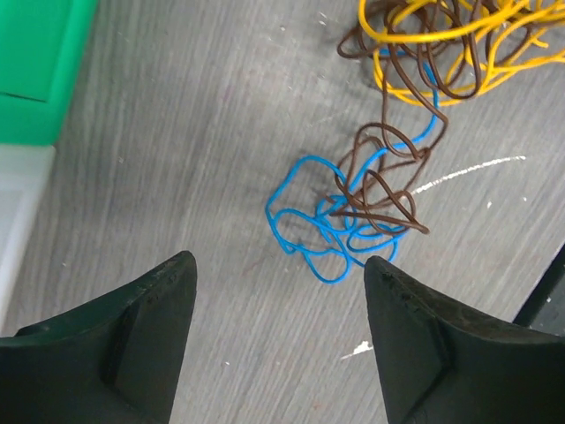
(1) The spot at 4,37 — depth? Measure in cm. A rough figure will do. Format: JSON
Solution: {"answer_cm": 10}
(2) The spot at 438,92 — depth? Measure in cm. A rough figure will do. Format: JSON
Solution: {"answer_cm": 18}
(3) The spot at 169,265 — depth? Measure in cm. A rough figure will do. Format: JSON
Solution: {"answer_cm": 13}
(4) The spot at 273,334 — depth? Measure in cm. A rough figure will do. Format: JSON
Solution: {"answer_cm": 22}
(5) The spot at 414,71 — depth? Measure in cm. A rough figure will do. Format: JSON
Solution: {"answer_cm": 18}
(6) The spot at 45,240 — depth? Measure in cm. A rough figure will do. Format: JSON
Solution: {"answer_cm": 17}
